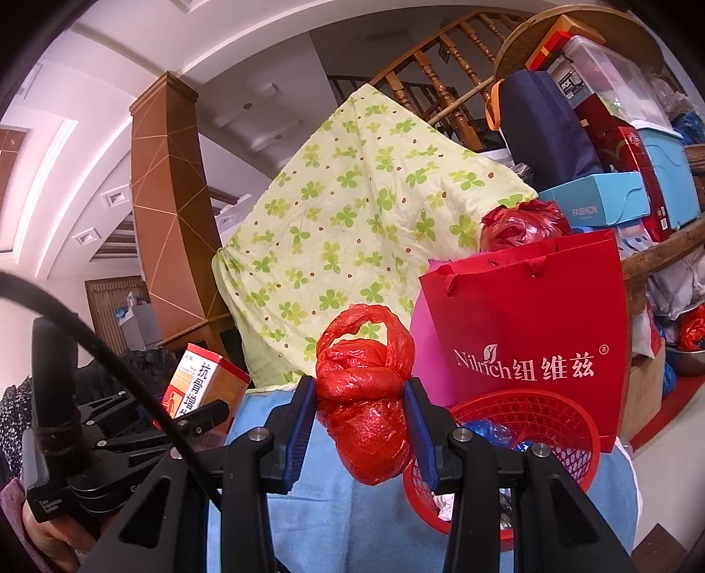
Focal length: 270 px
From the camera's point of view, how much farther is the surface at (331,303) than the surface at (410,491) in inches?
39.0
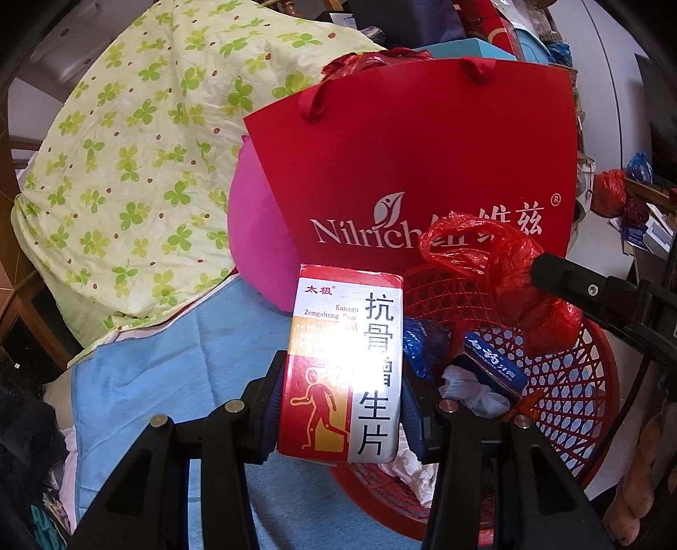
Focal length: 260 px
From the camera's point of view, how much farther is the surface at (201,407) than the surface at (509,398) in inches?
6.5
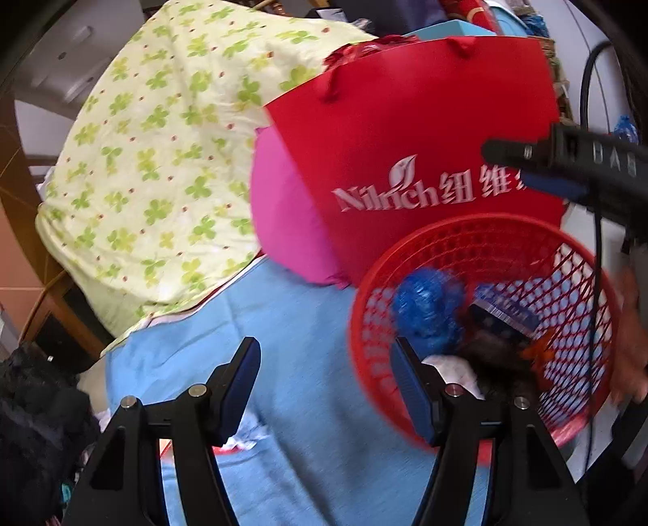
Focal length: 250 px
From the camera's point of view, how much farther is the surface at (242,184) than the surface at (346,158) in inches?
22.2
